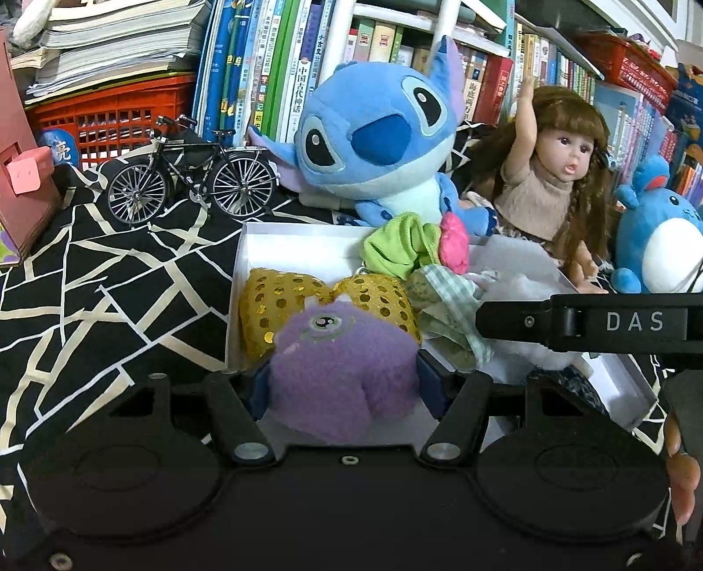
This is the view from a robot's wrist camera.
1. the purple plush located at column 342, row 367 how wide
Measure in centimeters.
6.3 centimeters
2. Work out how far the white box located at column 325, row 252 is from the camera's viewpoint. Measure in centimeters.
26.1 centimeters
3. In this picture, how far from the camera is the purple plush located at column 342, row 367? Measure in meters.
0.120 meters
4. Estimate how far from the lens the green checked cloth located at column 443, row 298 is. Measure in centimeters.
19.3 centimeters
